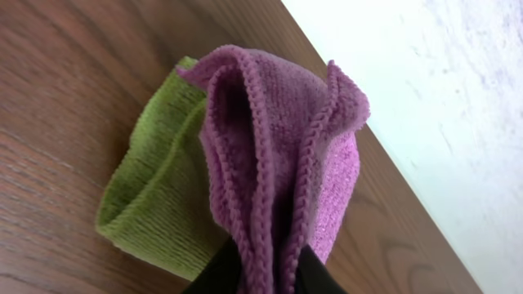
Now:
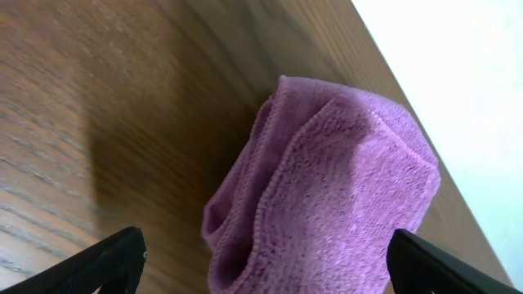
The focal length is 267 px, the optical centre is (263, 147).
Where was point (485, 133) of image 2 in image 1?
[425, 122]
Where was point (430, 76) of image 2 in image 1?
[362, 62]
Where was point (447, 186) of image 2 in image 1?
[394, 179]
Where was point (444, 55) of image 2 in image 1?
[372, 39]
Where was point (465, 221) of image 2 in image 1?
[417, 214]
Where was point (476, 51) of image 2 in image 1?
[402, 34]
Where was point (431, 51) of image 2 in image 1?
[359, 34]
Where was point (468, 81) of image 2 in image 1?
[400, 66]
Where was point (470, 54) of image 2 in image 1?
[397, 37]
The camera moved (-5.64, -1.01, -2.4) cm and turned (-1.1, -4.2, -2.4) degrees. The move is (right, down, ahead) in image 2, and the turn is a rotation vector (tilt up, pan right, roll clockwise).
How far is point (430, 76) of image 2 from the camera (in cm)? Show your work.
Same point in image 1: (362, 62)
Lens distortion: small
With the camera's turn undone = (362, 62) rotated by (1.1, 4.2, 2.4) degrees = (389, 58)
Parallax in x = 389 - 430 = -41 px
Pixels from centre = 389 - 263 = 126 px
Depth = (focal length * move right - pixels from centre * move ahead) / parallax = (267 * (-5.64) - 126 * (-2.4)) / (-41) = (-1505.88 - (-302.4)) / (-41) = -1203.48 / (-41) = 29.4 cm
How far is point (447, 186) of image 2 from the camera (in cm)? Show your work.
Same point in image 1: (394, 179)
Lens distortion: small
With the camera's turn undone = (394, 179) rotated by (1.1, 4.2, 2.4) degrees = (417, 181)
Parallax in x = 417 - 447 = -30 px
Pixels from centre = 417 - 263 = 154 px
Depth = (focal length * move right - pixels from centre * move ahead) / parallax = (267 * (-5.64) - 154 * (-2.4)) / (-30) = (-1505.88 - (-369.6)) / (-30) = -1136.28 / (-30) = 37.9 cm
